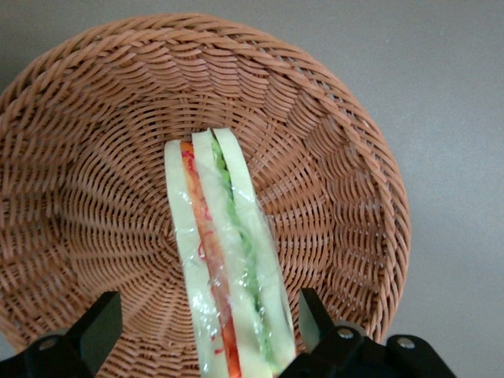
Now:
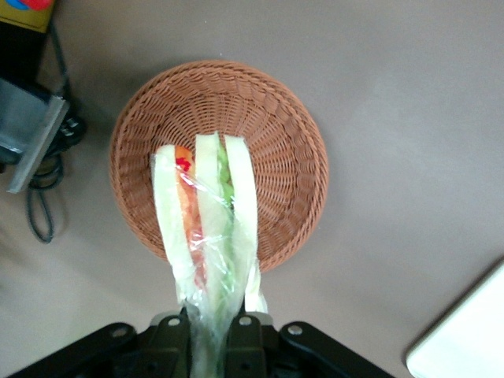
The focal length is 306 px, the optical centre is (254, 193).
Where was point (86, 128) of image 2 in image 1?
out of view
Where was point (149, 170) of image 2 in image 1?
[63, 245]
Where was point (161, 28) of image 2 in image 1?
out of view
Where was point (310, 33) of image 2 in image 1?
out of view
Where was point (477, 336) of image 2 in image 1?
out of view
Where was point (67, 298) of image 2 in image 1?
out of view
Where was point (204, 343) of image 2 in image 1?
moved
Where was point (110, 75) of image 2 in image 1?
out of view
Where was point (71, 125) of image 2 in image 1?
out of view
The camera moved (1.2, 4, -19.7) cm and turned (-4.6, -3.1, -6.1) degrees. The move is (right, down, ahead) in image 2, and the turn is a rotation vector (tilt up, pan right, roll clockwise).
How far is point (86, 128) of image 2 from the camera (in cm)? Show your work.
Same point in image 1: out of view, so can't triangulate
Estimated depth: about 45.6 cm
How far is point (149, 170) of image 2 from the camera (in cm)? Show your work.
Same point in image 1: (63, 245)
Lens distortion: small
Corrected for the turn = (63, 245) rotated by (4.6, 3.1, 6.1) degrees = (84, 200)
Disparity in x = 84 - 149 = -65 px
Pixels from centre = 84 - 254 = -170 px
Depth = (focal length * move right - pixels from centre * move ahead) / disparity = (306 * 1.2 - (-170) * (-19.7)) / (-65) = (367.2 - 3349) / (-65) = -2981.8 / (-65) = 45.9 cm
